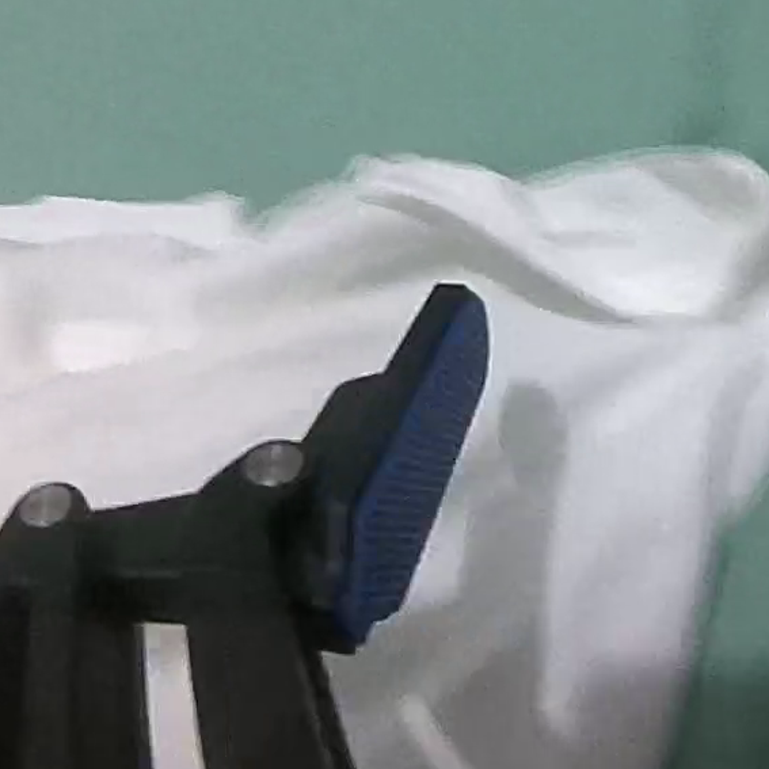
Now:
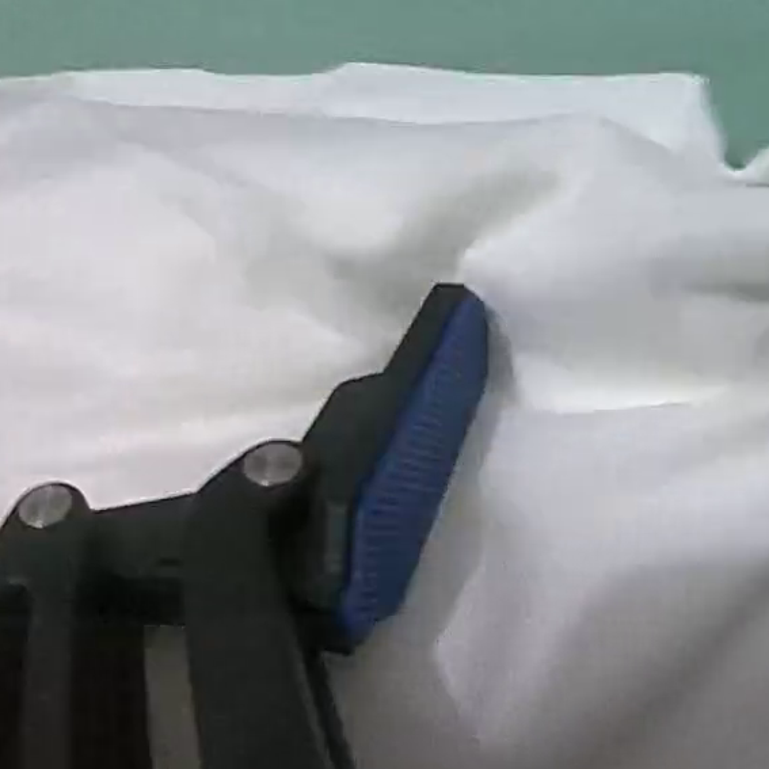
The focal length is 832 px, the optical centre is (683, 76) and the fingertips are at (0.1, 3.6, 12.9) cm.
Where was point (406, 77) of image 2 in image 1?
[77, 207]
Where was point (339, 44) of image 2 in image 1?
[22, 177]
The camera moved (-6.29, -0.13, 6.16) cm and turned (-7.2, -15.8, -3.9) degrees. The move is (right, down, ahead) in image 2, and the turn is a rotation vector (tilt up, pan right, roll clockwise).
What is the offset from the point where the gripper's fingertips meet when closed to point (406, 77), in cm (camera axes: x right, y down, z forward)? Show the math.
In image 1: (77, 207)
Lens distortion: too large to triangulate
Depth: about 16.5 cm
Right of the camera: about -5.7 cm
Down from the camera: about 0.0 cm
From the fingertips = (right, down, depth) - fingertips = (-5.7, 0.0, 16.5) - (0.1, 3.6, 12.9) = (-5.8, -3.6, 3.6) cm
Between the fingers? no
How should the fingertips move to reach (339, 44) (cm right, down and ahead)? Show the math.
In image 1: (22, 177)
Lens distortion: too large to triangulate
Depth: about 18.3 cm
Right of the camera: about -8.1 cm
Down from the camera: about -0.8 cm
From the fingertips = (right, down, depth) - fingertips = (-8.1, -0.8, 18.3) - (0.1, 3.6, 12.9) = (-8.2, -4.4, 5.4) cm
Between the fingers? no
